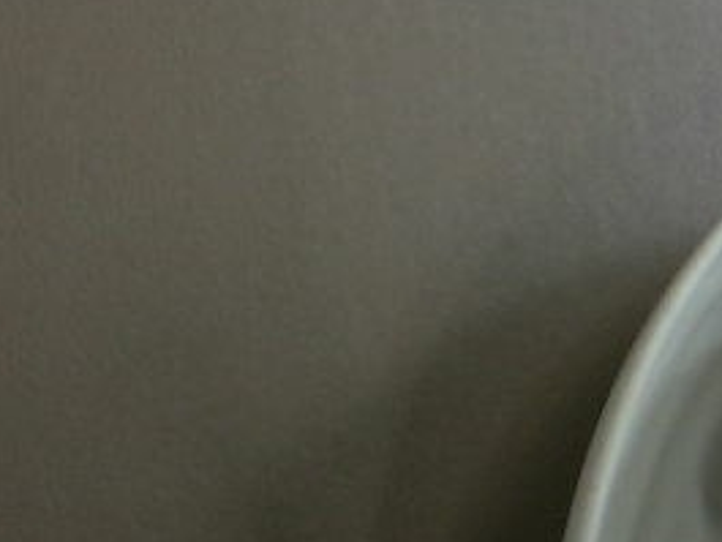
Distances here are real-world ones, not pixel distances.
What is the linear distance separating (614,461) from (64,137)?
0.087 meters

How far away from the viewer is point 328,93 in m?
0.186

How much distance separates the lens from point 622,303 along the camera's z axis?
0.193 metres

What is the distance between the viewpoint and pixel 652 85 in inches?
8.07

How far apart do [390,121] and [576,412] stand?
51 millimetres

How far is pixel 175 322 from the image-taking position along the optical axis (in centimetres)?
17.1

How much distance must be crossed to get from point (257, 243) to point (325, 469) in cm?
3.2

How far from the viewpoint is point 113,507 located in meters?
0.164

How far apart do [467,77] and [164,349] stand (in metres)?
0.063

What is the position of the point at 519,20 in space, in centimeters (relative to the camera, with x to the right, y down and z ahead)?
(2.5, -4.0, 20.0)

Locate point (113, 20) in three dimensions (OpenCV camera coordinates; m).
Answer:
(-0.035, -0.035, 0.179)

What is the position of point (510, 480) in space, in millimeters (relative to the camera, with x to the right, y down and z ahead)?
(21, 29, 180)

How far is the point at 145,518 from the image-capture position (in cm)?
16.4

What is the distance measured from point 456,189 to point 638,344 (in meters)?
0.035

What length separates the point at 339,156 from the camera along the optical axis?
0.184m

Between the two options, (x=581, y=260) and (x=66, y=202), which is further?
(x=581, y=260)

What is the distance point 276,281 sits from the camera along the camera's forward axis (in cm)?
17.7

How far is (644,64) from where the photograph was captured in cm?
20.6

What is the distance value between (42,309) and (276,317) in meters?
0.031

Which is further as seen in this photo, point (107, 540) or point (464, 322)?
point (464, 322)
